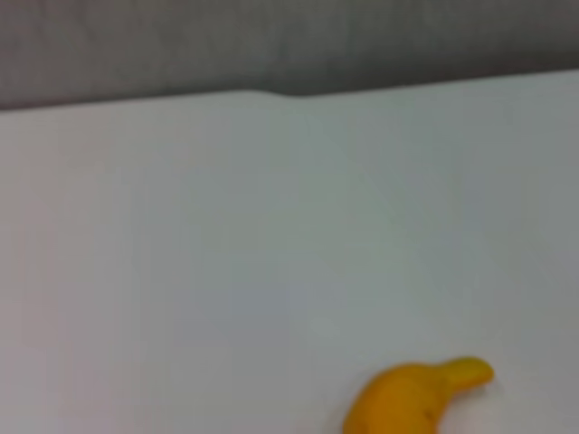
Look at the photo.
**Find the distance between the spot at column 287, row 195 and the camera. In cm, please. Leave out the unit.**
39.0

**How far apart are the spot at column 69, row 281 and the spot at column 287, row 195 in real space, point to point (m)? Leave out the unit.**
0.153

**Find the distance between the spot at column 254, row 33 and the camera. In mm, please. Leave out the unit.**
446

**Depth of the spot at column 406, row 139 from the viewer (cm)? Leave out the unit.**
43.6

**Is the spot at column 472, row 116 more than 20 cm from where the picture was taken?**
Yes.

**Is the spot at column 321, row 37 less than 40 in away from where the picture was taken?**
Yes.

